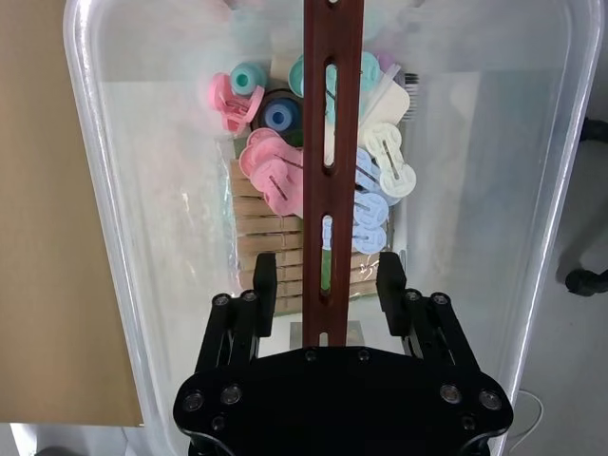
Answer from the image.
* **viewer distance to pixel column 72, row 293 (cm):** 40.1
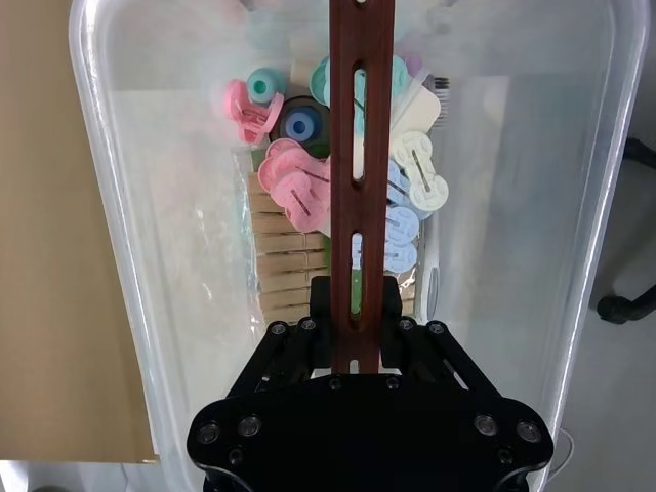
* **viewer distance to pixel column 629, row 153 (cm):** 85.5
